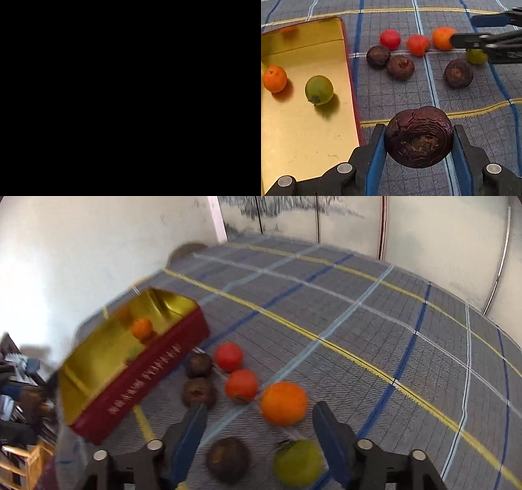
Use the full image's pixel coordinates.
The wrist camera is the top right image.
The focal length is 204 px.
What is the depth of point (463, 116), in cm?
25.5
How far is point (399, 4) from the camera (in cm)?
38.3
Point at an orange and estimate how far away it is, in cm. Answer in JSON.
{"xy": [442, 38], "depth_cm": 29.8}
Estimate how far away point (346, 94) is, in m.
0.253
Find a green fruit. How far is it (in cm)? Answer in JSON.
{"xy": [319, 90], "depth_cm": 21.8}
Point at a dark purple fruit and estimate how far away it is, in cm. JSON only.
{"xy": [419, 137], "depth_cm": 10.3}
